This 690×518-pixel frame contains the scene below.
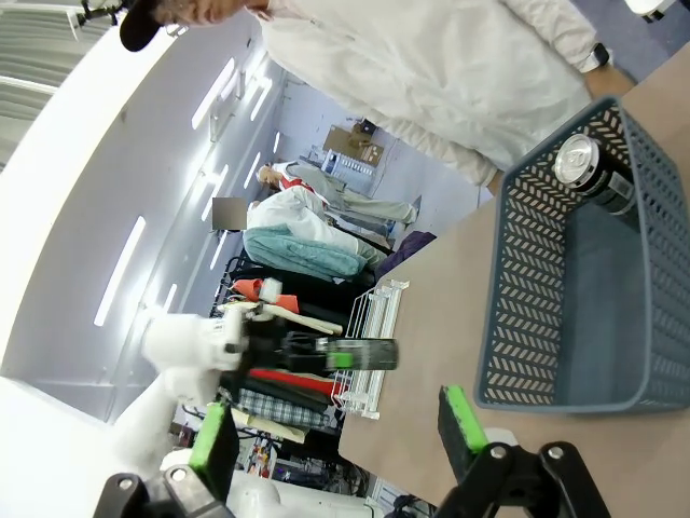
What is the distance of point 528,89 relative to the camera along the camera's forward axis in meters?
0.539

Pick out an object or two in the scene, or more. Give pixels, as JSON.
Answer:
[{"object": "basket", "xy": [527, 269]}, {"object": "held can", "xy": [361, 353]}]

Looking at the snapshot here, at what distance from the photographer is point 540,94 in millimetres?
541
